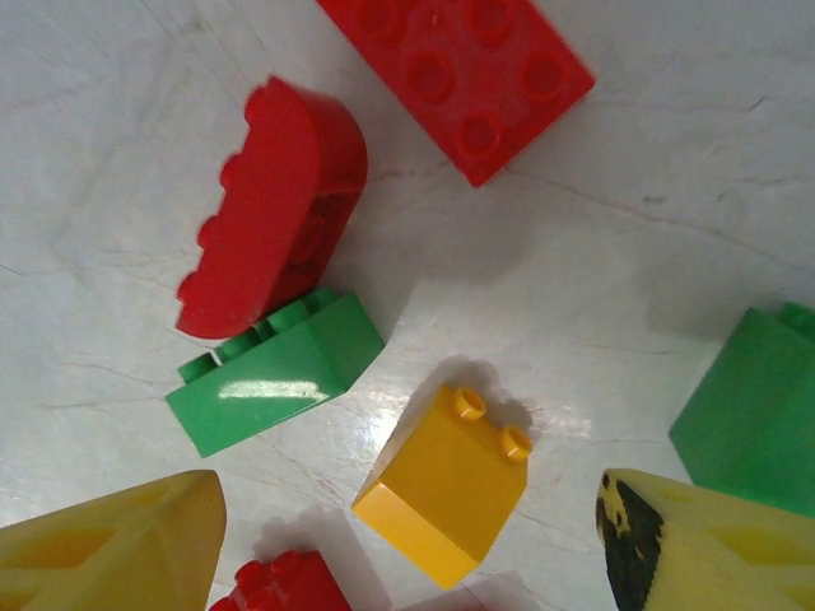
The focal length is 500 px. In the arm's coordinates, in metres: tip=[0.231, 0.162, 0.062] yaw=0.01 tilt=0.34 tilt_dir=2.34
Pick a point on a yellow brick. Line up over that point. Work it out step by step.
Yellow brick: pixel (442, 497)
Where the gripper would land: (442, 415)
Offset right in the image: about 0.002 m
Offset up in the image: about -0.017 m
Image right, in the arm's axes = (cos(yaw), sin(yaw)) = (cos(0.01), sin(0.01)) = (1.000, 0.010)
Image up, in the arm's axes = (-sin(yaw), cos(yaw)) = (-0.010, 1.000)
Move = offset right * image right + offset up * image up = 0.002 * (1.000, 0.010) + (-0.017) * (-0.010, 1.000) = (0.002, -0.017) m
Target = tip + move = (0.231, 0.162) + (0.002, -0.017) = (0.233, 0.145) m
Length of the move = sqrt(0.002^2 + (-0.017)^2) = 0.017 m
Lined up to begin with (within 0.02 m)? 0.017 < 0.02, so yes
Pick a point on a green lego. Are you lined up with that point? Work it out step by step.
Green lego: pixel (303, 355)
Where the gripper would land: (442, 415)
Offset right in the image: about -0.029 m
Offset up in the image: about 0.019 m
Image right, in the arm's axes = (cos(yaw), sin(yaw)) = (cos(0.01), sin(0.01)) = (1.000, 0.010)
Image up, in the arm's axes = (-sin(yaw), cos(yaw)) = (-0.010, 1.000)
Move = offset right * image right + offset up * image up = -0.029 * (1.000, 0.010) + 0.019 * (-0.010, 1.000) = (-0.029, 0.019) m
Target = tip + move = (0.231, 0.162) + (-0.029, 0.019) = (0.202, 0.181) m
Length of the move = sqrt((-0.029)^2 + 0.019^2) = 0.035 m
Lined up (within 0.02 m)? 0.035 >= 0.02, so no
